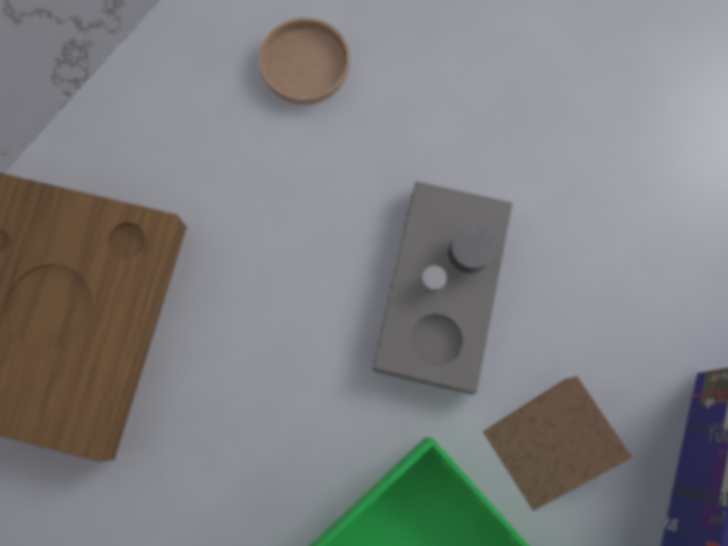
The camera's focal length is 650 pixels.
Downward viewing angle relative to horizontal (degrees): 76
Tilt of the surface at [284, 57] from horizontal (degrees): 0
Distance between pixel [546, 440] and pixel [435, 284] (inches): 4
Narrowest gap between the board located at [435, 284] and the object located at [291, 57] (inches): 3
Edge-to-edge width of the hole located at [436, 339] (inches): 1
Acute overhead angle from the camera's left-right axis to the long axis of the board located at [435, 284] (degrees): 77
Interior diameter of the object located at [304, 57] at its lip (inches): 2
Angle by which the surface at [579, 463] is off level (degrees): 20
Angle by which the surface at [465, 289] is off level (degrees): 0
